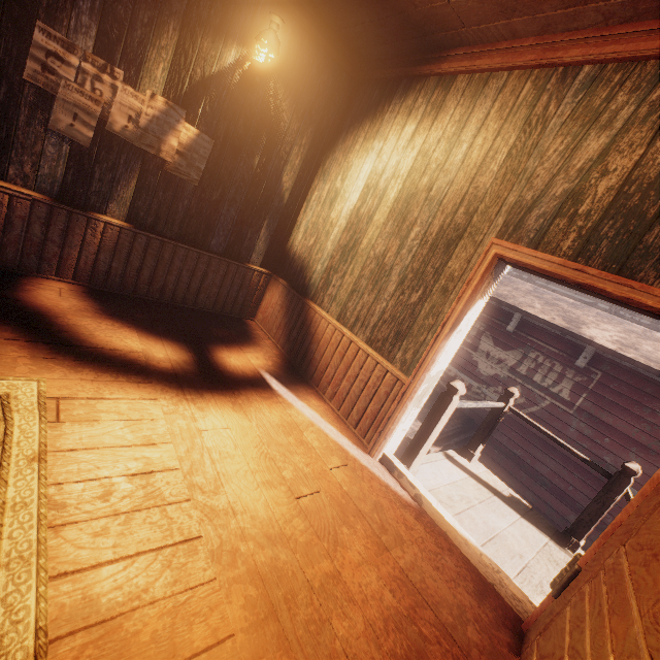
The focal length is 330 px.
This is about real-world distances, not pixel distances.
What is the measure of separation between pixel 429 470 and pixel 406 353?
5.14ft

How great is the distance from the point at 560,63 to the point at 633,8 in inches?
18.7

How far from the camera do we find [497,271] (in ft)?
9.45

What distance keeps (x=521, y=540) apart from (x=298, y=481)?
2.57 metres

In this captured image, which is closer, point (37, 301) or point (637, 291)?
point (637, 291)

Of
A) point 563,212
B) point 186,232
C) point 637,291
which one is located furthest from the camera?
point 186,232

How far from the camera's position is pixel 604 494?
352cm

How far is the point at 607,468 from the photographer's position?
20.9 feet

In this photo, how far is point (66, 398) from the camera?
7.47ft

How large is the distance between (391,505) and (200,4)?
5124mm

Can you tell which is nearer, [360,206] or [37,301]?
[37,301]

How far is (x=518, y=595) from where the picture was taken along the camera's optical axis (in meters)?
2.36

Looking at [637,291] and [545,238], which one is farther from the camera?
[545,238]

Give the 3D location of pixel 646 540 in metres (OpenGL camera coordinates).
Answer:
(1.53, -1.02, -1.59)

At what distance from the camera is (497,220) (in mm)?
2857

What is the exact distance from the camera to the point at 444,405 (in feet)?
10.6

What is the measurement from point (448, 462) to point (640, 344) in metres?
5.73

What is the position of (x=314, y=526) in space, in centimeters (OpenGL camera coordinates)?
(-11, -133, -223)

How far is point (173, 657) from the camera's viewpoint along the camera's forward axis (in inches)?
52.5

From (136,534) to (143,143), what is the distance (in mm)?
3745

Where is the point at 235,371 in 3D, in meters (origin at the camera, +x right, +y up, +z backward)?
(-1.04, -0.46, -3.65)

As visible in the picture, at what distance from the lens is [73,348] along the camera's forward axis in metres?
2.79

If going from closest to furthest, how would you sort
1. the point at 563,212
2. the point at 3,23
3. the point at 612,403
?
the point at 563,212 < the point at 3,23 < the point at 612,403
